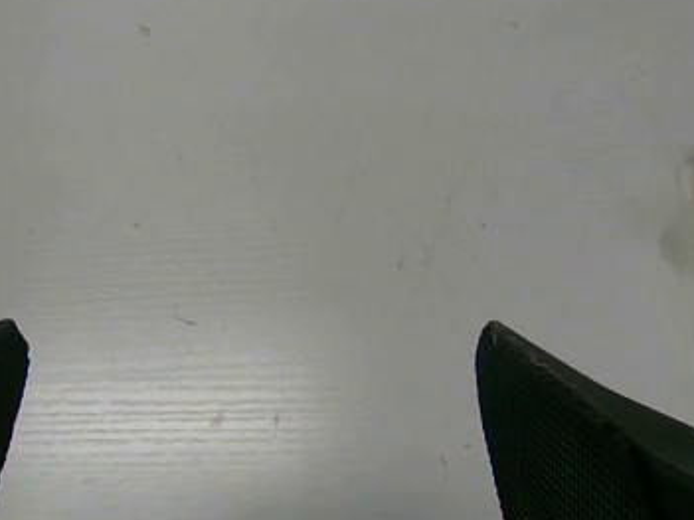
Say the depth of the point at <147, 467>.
The point at <147, 467> is at a depth of 369mm.
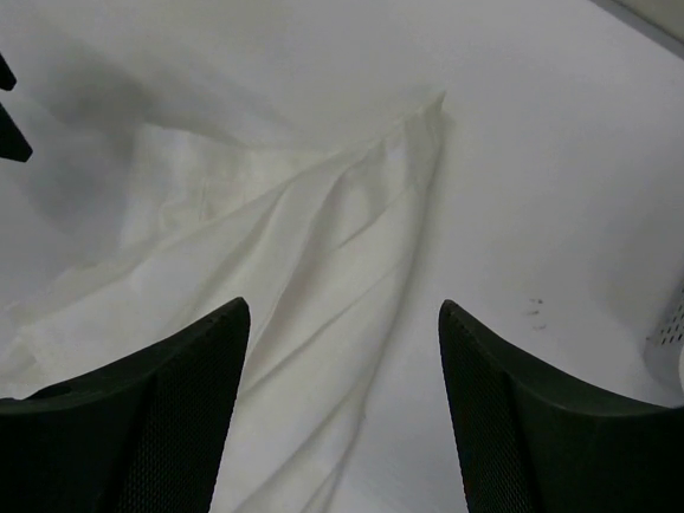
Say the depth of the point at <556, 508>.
The point at <556, 508> is at a depth of 64mm.
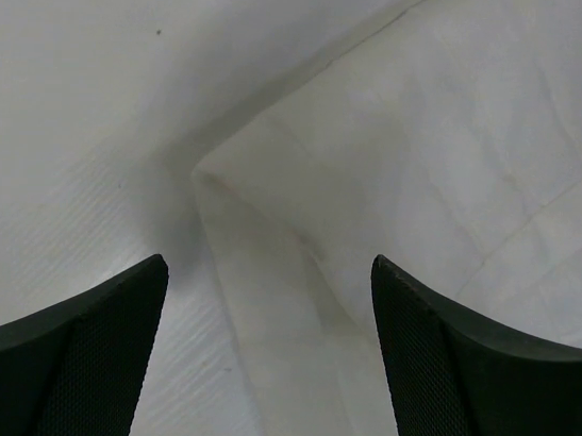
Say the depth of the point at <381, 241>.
The point at <381, 241> is at a depth of 221mm.
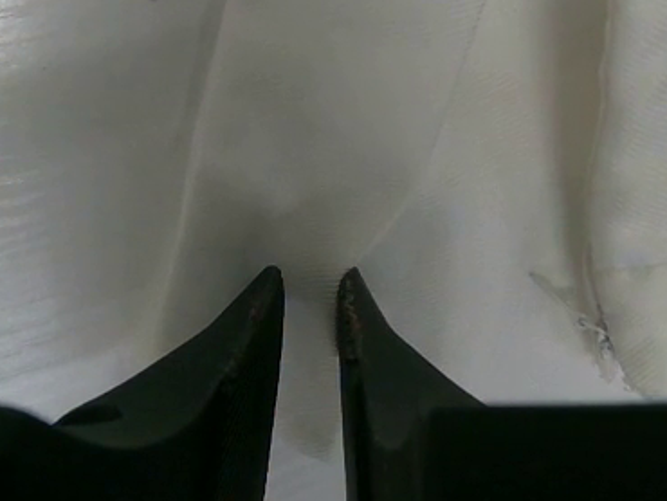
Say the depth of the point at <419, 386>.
The point at <419, 386> is at a depth of 86mm.
